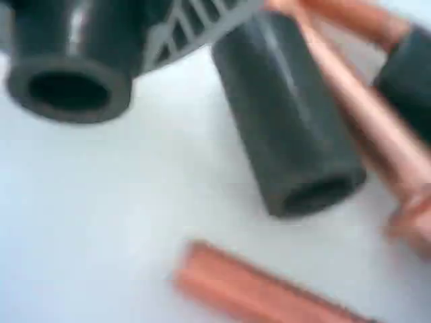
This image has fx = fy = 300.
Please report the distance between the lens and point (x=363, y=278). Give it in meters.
0.186 meters
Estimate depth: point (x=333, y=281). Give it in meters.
0.188 meters
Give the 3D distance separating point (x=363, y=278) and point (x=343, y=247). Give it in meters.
0.029 meters
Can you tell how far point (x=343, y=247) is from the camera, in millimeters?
177 millimeters
